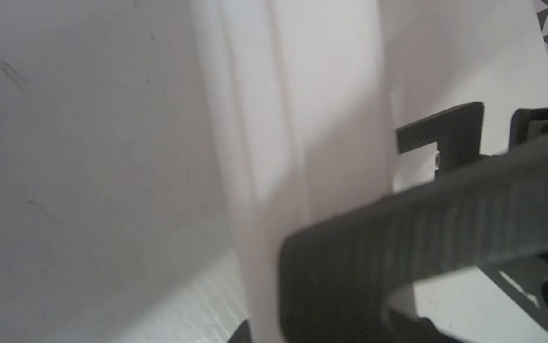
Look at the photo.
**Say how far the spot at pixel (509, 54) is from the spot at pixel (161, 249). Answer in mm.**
296

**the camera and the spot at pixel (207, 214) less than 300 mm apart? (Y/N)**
Y.

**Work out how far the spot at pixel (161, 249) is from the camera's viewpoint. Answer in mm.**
125

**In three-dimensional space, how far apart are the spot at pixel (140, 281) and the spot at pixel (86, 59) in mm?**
78

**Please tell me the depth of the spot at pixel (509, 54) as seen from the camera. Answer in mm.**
232

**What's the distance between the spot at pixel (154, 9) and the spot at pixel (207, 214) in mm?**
79

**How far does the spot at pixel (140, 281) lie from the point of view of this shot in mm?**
123

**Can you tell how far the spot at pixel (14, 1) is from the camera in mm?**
103

